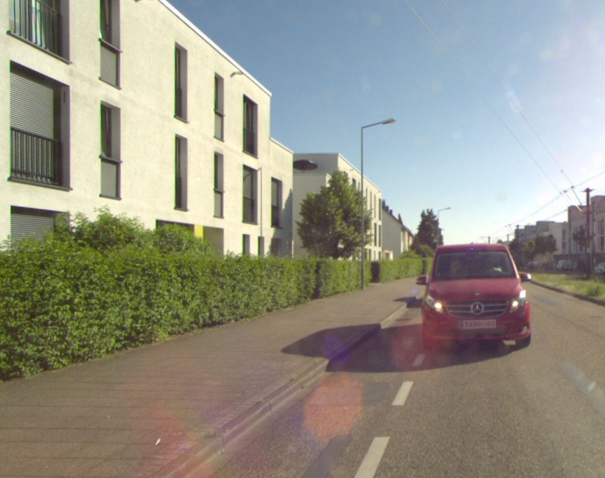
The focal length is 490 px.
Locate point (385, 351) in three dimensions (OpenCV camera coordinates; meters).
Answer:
(1.63, 2.14, 9.22)

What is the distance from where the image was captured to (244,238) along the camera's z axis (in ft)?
70.7

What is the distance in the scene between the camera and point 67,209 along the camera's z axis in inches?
519

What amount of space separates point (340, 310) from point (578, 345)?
860 cm

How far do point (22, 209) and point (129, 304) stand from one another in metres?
4.52

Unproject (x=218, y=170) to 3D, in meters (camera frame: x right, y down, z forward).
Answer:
(-2.65, -2.46, 20.04)

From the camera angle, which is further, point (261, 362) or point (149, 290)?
point (149, 290)

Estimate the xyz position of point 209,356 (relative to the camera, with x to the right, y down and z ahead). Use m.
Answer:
(-1.34, 1.93, 8.74)

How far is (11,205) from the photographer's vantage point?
38.9 ft

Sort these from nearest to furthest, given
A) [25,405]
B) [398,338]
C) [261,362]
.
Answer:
1. [25,405]
2. [261,362]
3. [398,338]

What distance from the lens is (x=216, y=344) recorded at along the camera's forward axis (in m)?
9.88

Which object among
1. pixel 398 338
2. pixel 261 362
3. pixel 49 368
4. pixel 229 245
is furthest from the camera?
pixel 229 245

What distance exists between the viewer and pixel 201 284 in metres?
10.8

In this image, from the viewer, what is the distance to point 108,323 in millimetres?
8433

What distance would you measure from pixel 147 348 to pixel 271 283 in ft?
16.7

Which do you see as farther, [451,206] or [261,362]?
[451,206]

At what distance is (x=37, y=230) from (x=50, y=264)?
554cm

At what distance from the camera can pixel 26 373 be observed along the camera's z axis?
7.38 m

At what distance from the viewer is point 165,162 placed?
54.5ft

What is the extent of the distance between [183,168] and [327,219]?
9.71m

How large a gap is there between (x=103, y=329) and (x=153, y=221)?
26.3 ft

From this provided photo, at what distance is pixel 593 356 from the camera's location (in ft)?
22.0

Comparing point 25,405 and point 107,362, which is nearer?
point 25,405
